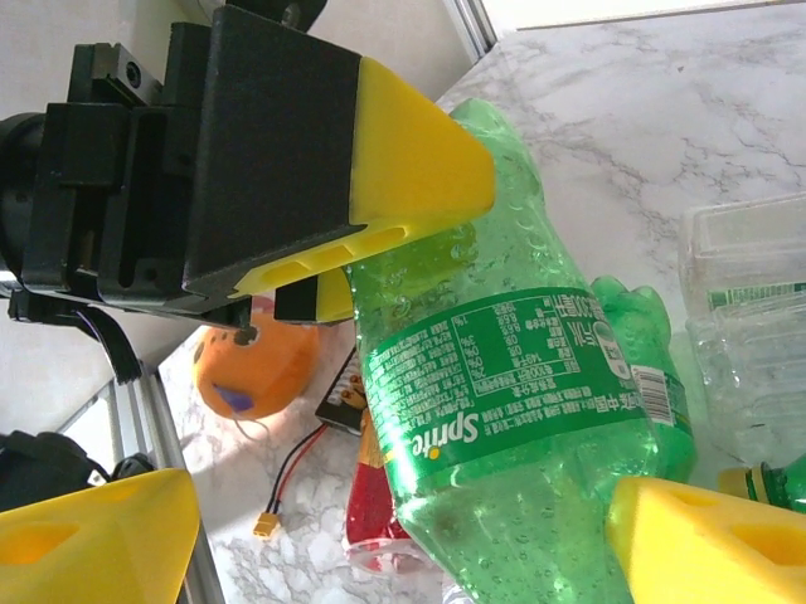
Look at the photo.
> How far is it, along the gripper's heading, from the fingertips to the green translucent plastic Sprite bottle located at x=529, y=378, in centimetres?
1.2 centimetres
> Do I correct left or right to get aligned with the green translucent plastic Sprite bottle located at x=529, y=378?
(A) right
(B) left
A
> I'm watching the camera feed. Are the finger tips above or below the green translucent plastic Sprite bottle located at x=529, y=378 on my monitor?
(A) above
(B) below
B
